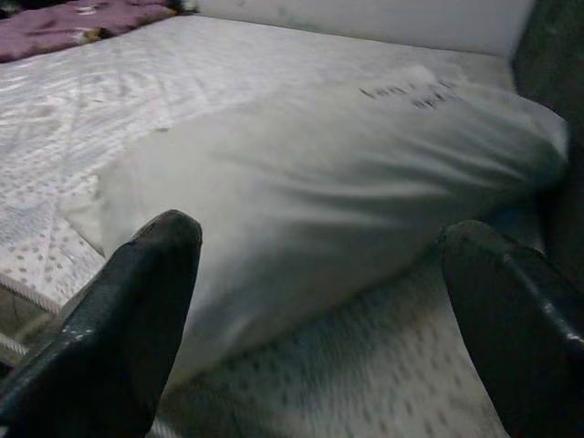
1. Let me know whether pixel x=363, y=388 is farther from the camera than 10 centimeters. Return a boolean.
True
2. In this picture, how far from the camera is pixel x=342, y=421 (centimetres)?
31
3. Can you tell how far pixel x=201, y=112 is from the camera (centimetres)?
80
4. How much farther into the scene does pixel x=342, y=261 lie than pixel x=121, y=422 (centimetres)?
28
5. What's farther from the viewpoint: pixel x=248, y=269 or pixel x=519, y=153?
pixel x=519, y=153
